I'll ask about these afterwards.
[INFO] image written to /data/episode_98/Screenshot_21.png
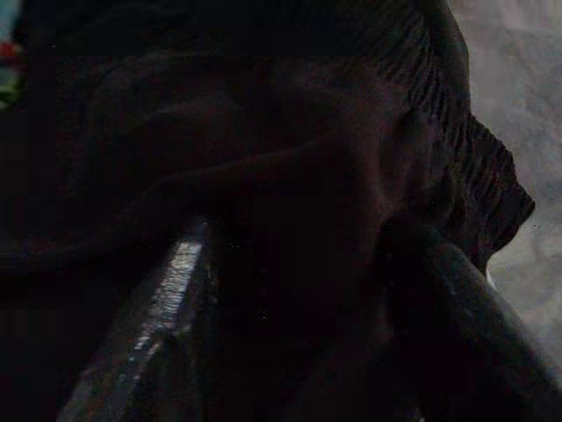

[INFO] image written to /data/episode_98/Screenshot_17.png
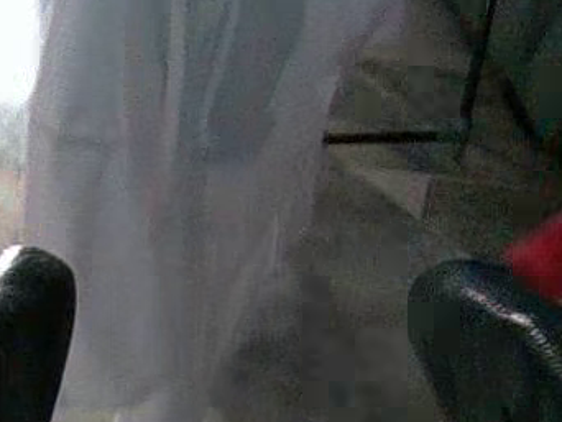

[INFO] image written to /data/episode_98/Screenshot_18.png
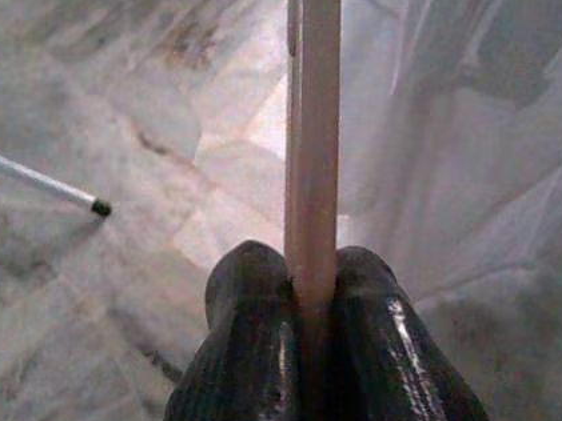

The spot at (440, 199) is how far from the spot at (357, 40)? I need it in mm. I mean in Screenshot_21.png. Looks like 53 mm.
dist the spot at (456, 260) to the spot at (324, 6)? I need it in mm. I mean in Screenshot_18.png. approx 711 mm
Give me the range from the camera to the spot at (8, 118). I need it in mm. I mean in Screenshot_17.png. 1046 mm from the camera.
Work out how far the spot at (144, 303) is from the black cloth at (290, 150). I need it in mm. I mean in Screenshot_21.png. Best guess: 47 mm.
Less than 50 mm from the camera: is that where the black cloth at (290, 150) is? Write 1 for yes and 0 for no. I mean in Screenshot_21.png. 0
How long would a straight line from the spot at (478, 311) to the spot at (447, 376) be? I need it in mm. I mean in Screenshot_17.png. About 14 mm.
